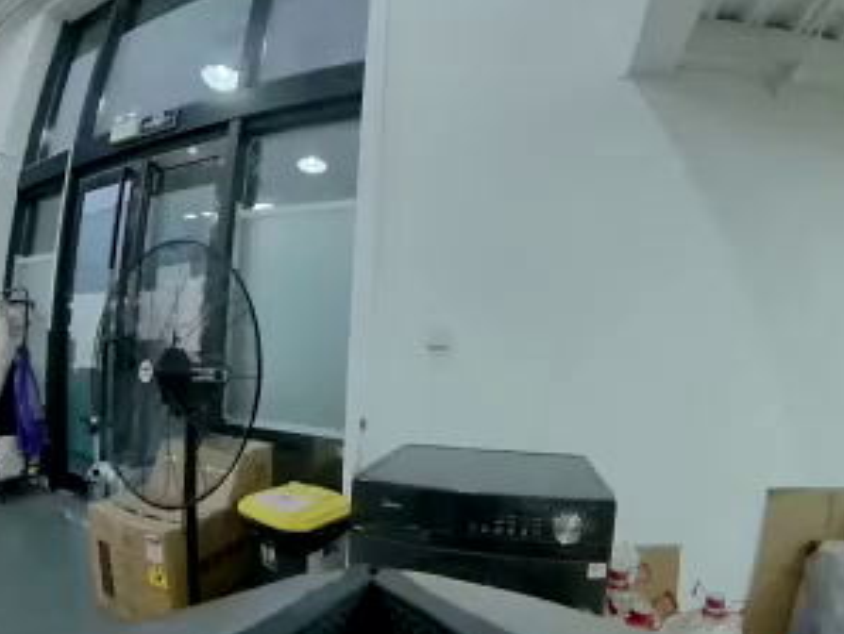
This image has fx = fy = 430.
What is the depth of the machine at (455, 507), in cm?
96.1
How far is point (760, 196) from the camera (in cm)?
128.0
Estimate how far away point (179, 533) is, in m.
1.487
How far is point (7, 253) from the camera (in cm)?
343.3
